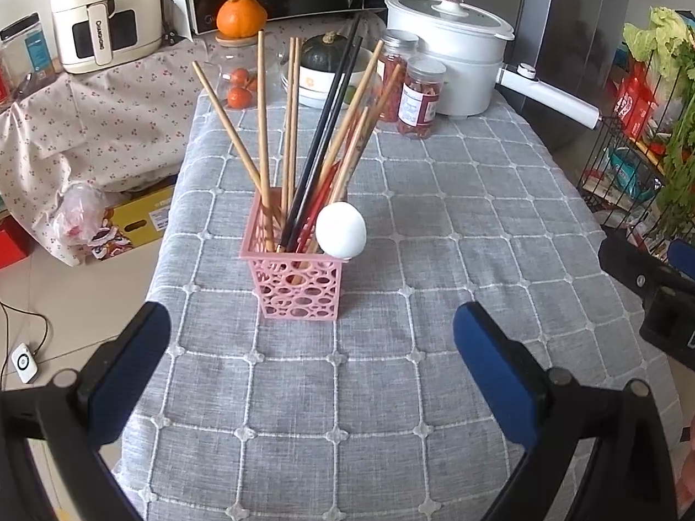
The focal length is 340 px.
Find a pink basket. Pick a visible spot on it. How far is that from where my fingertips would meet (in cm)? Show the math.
Where the fingertips would meet: at (310, 298), depth ≈ 13.1 cm
Pink basket: at (293, 284), depth ≈ 26.1 cm
Ahead = object depth - fingertip depth = 26.1 - 13.1 = 13.0 cm
Right of the fingertips ≈ -1.3 cm
Down from the fingertips ≈ 2.4 cm
Distance = sqrt(ahead^2 + right^2 + down^2) = sqrt(13.0^2 + (-1.3)^2 + 2.4^2) = 13.3 cm
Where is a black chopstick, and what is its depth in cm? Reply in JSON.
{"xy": [299, 199], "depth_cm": 26.9}
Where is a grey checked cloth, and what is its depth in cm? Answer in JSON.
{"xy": [354, 438], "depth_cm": 22.2}
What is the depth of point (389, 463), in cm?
20.4
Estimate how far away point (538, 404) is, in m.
0.057
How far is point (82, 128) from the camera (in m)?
0.547
